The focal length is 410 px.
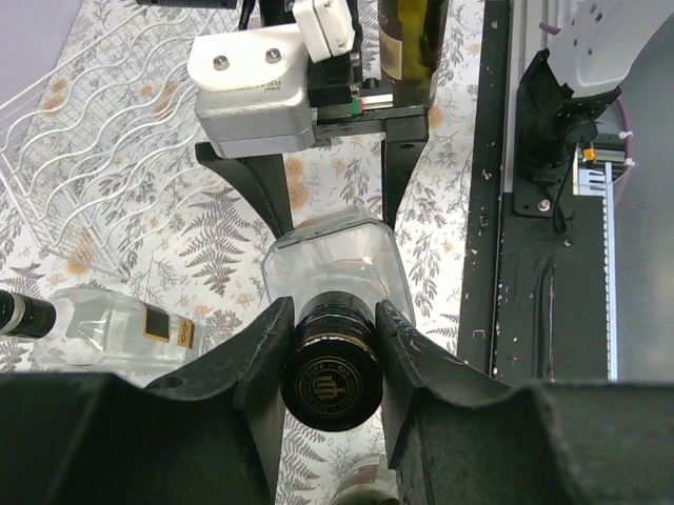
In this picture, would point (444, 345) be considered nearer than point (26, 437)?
No

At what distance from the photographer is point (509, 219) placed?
513 mm

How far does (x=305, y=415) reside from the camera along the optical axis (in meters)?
0.114

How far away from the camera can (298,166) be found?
578mm

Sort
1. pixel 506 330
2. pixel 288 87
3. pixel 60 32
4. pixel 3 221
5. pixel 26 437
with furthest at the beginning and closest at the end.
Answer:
pixel 60 32, pixel 3 221, pixel 506 330, pixel 288 87, pixel 26 437

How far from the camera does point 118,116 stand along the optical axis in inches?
25.52

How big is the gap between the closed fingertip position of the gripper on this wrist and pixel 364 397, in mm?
43

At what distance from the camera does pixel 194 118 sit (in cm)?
62.6

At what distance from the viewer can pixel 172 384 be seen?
72 millimetres

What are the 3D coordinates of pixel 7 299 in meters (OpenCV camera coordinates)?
(-0.217, 0.028, 0.267)

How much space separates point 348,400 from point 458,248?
0.427 metres

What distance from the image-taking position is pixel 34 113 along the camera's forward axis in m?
0.671

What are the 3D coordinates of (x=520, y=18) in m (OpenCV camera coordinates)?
(0.272, -0.356, 0.607)

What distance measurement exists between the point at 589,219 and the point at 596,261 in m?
0.054

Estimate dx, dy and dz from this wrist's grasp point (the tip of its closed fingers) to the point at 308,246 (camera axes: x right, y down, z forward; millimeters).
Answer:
(-13, -24, 56)

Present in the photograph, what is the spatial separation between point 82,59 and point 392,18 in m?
0.573

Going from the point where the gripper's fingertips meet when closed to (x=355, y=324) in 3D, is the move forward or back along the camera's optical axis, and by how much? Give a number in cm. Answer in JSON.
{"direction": "back", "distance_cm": 2.9}

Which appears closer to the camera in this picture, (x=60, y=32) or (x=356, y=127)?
(x=356, y=127)

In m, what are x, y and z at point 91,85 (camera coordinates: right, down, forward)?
(-0.412, -0.284, 0.676)

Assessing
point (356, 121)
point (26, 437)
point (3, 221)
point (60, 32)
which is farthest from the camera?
point (60, 32)

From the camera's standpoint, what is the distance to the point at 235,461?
0.069 m

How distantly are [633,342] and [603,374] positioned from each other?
5.1 cm

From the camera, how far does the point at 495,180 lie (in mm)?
549

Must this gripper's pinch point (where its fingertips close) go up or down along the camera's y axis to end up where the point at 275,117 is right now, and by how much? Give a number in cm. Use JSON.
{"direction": "up", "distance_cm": 7.0}

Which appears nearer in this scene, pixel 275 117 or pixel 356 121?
pixel 275 117

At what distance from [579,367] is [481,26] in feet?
1.642

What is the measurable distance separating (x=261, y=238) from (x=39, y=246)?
1.105ft
